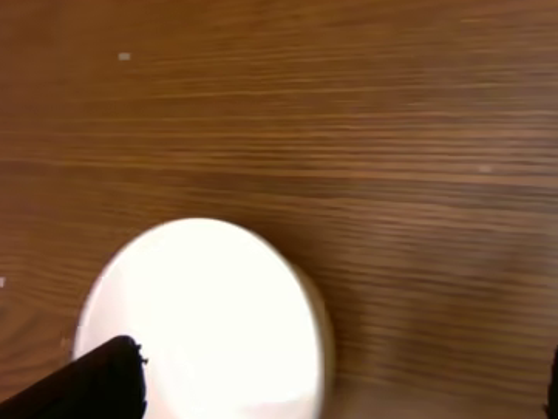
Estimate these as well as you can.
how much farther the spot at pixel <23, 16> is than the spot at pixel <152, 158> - 3 inches
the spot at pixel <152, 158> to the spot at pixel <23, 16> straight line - 6 inches
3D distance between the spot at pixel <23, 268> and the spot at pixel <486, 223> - 11 inches
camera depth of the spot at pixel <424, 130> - 9 inches
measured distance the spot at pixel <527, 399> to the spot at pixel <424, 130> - 5 inches
